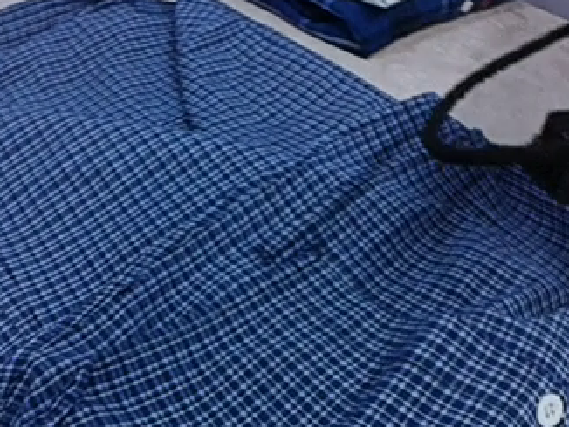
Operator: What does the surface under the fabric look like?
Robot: It is a pale, beige or light grey surface.
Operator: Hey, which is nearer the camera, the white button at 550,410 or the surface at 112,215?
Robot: the white button at 550,410
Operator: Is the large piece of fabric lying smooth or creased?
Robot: Creased, with some folds
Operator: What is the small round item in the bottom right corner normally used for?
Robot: Fastening clothing
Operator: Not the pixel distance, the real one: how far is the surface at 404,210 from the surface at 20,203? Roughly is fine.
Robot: 196 mm
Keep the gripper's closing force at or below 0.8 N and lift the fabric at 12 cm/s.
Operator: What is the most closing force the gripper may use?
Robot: The gripper may use a closing force of at most 0.8 N.
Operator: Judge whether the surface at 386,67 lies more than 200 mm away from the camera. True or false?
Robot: true
